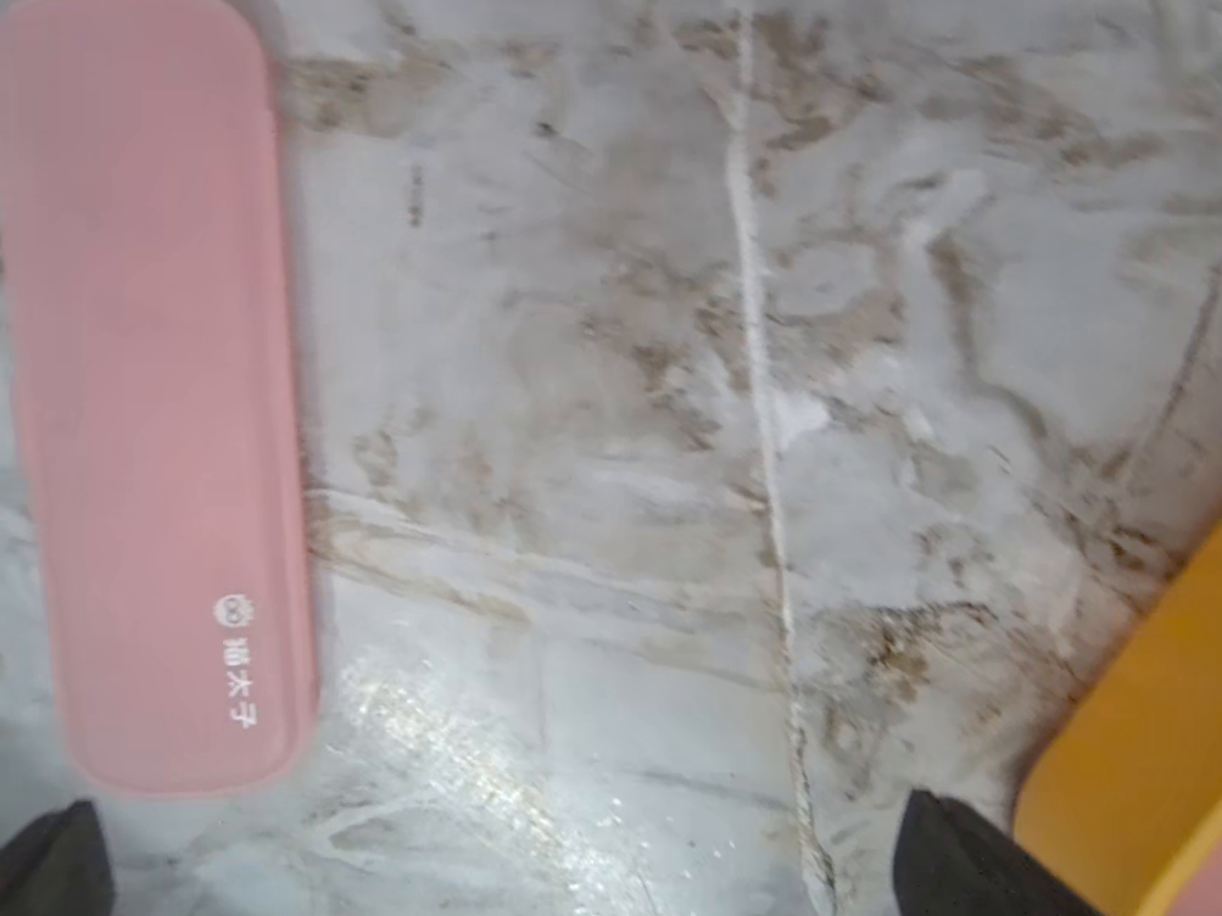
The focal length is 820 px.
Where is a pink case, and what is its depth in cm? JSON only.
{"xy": [129, 76], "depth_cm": 21.9}
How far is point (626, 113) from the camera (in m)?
0.24
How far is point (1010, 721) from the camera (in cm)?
27.0
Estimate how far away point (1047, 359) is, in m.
0.26
